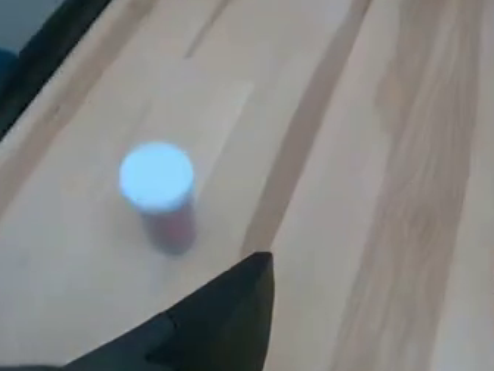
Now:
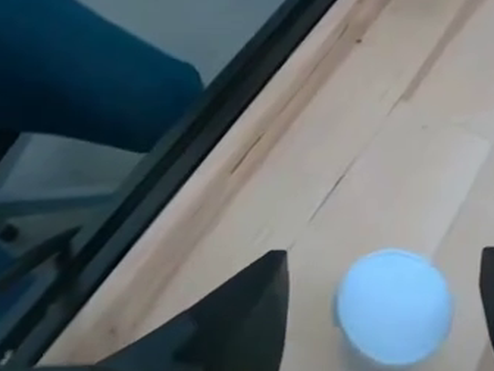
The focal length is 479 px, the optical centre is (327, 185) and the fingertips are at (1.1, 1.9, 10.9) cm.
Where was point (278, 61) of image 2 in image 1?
[81, 29]
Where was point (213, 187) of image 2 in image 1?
[34, 134]
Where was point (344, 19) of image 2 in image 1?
out of view
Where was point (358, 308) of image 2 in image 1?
[135, 183]
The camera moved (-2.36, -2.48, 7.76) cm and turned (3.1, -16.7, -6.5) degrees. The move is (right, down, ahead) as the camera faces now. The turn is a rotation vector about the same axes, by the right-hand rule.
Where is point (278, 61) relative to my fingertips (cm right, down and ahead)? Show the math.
Match in image 1: (81, 29)
Lens distortion: small, but there's too little parallax to triangulate reliably
Estimated depth ≈ 21.8 cm
Right of the camera = (x - centre x) * depth / focal length = (278 - 327) * 21.8 / 479 = -2.2 cm
Down from the camera = (y - centre y) * depth / focal length = (61 - 185) * 21.8 / 479 = -5.6 cm
From the fingertips = (right, down, depth) - fingertips = (-2.2, -5.6, 21.8) - (1.1, 1.9, 10.9) = (-3.3, -7.5, 10.9) cm
Between the fingers? no
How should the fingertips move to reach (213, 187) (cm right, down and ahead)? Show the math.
Match in image 1: (34, 134)
Lens distortion: small
Without the rotation = (34, 134) rotated by (-3.1, 16.7, 6.5) degrees = (207, 143)
Shift in y = 143 - 187 = -44 px
Pixels from centre = 143 - 185 = -42 px
Depth = (focal length * move down - pixels from centre * move ahead) / shift = (479 * (-2.48) - (-42) * 7.76) / (-44) = (-1187.92 - (-325.92)) / (-44) = -862 / (-44) = 19.6 cm
Right of the camera = (x - centre x) * depth / focal length = (213 - 327) * 19.6 / 479 = -4.7 cm
Down from the camera = (y - centre y) * depth / focal length = (187 - 185) * 19.6 / 479 = 0.1 cm
From the fingertips = (right, down, depth) - fingertips = (-4.7, 0.1, 19.6) - (1.1, 1.9, 10.9) = (-5.8, -1.8, 8.7) cm
Between the fingers? no
